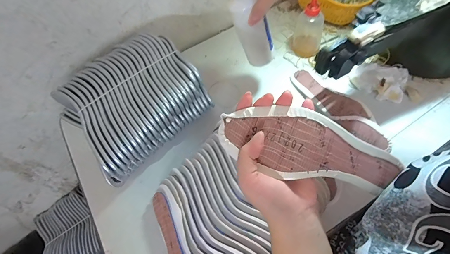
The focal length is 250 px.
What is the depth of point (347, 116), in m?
0.503
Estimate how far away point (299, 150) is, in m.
0.248
